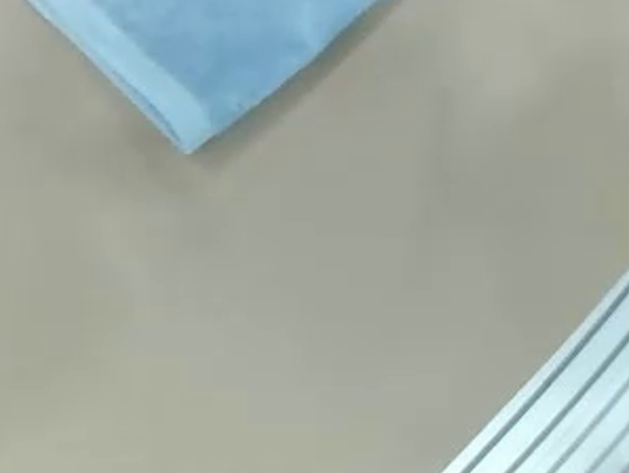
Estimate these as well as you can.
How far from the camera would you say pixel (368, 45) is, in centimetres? Around 43.6 centimetres.
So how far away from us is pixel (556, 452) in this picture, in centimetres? Around 60.5 centimetres.
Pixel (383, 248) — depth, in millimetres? Around 437 millimetres.
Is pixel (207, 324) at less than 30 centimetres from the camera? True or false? False.
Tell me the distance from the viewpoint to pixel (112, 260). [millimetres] Around 411 millimetres.
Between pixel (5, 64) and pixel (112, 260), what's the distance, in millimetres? Around 129 millimetres.
